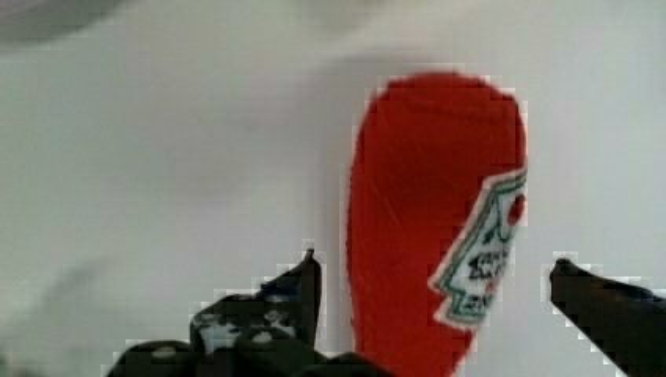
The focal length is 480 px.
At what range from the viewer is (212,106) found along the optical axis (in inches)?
8.82

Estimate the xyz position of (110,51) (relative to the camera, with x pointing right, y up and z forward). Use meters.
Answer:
(-0.107, 0.062, 0.226)

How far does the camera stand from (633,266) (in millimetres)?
222

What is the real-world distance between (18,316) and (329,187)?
152 mm

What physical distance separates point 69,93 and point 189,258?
94 mm

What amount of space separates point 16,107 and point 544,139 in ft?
0.802

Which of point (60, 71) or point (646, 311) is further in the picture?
point (60, 71)

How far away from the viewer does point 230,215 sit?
0.222m

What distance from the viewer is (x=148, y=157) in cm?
22.2

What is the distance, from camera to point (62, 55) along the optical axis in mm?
225

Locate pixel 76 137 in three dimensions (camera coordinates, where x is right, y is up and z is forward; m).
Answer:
(-0.121, 0.022, 0.222)

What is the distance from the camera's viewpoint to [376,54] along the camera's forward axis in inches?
9.10

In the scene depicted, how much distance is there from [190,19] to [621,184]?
21.4 cm

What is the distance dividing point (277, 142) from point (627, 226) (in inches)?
6.52

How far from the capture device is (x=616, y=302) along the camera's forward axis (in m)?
0.133

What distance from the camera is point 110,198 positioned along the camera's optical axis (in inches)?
8.69

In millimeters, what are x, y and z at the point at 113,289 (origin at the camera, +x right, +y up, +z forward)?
(-102, -47, 219)

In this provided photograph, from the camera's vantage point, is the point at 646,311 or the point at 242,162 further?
the point at 242,162

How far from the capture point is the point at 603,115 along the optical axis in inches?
9.05

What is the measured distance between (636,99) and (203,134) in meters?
0.205

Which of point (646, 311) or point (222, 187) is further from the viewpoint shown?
point (222, 187)
